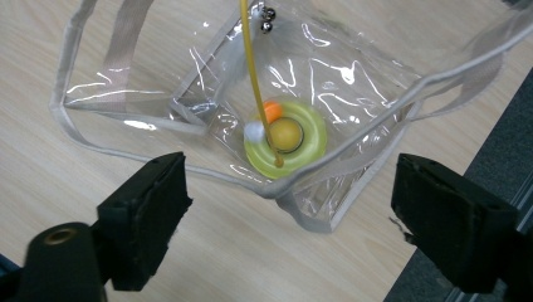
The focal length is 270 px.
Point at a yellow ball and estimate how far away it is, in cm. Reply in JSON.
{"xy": [285, 134], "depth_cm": 30.1}
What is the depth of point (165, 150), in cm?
32.7
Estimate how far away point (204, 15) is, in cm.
33.4
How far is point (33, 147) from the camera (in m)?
0.323
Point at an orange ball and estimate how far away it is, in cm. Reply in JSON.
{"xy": [272, 111], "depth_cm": 30.6}
